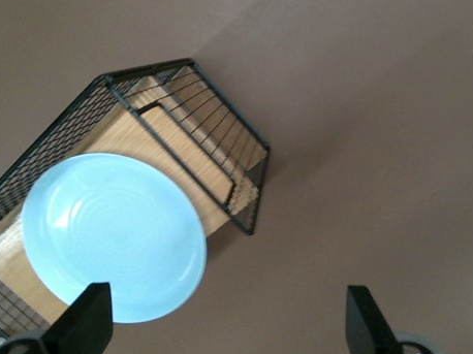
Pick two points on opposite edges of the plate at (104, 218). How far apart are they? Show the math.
Real size ~ 17.4 cm
Opposite edges: (24, 204), (203, 268)
Apparent size = sqrt((203 - 24)**2 + (268 - 204)**2) = 190 px
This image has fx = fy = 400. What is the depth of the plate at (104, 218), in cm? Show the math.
Distance = focal length * real size / apparent size = 400 * 17.4 / 190 = 36.6 cm
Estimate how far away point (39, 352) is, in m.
0.106
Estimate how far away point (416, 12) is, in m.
0.475
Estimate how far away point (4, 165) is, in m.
0.578
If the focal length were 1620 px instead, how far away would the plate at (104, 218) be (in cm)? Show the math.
Distance = focal length * real size / apparent size = 1620 * 17.4 / 190 = 148.4 cm
